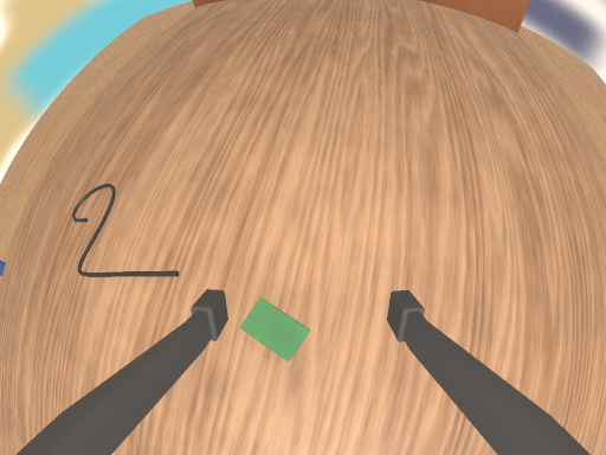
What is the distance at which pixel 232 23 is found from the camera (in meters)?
0.50

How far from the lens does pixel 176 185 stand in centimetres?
27.7

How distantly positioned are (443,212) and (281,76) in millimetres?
305

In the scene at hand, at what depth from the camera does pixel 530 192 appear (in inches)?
9.00

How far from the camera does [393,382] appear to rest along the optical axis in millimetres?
173

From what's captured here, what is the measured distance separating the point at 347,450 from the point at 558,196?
1.283 ft

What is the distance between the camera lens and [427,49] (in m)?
0.37

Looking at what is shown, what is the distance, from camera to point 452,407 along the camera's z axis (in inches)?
6.10

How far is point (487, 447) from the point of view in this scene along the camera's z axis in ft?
0.42

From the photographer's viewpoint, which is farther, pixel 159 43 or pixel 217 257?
pixel 159 43

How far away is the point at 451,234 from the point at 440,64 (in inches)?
13.29

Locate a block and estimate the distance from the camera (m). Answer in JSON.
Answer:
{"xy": [275, 329], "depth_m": 0.183}

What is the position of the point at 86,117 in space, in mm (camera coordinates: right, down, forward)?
(-506, -257, 407)

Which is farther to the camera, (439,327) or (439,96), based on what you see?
(439,96)

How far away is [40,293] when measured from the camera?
0.23m

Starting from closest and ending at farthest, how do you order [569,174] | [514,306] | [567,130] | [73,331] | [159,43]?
[514,306], [73,331], [569,174], [567,130], [159,43]

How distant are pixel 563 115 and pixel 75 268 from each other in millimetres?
890

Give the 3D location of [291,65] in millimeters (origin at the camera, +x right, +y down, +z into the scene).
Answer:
(-18, -264, 360)
